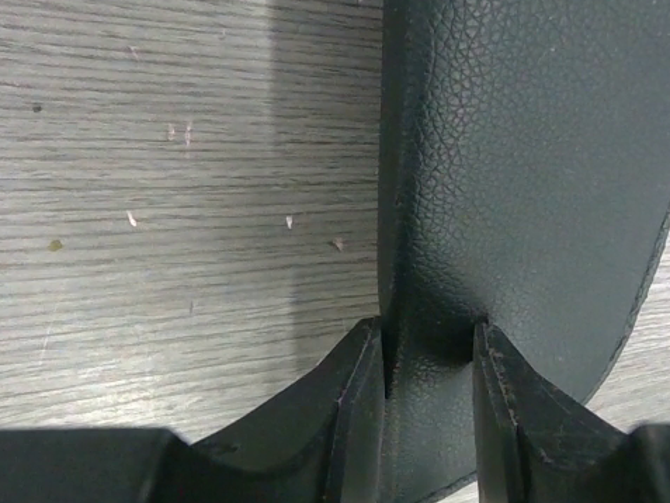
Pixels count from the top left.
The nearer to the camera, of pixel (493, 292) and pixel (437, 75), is pixel (437, 75).
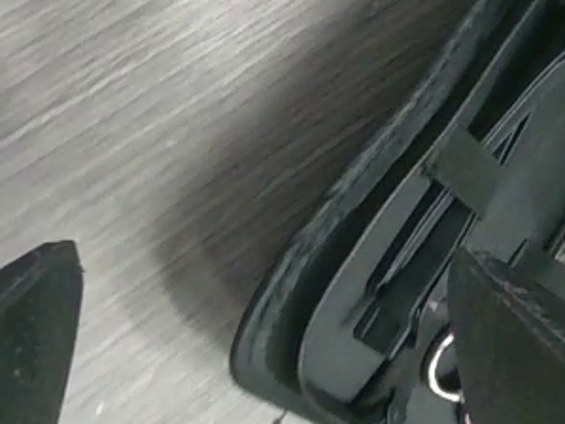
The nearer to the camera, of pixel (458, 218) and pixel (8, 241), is pixel (8, 241).
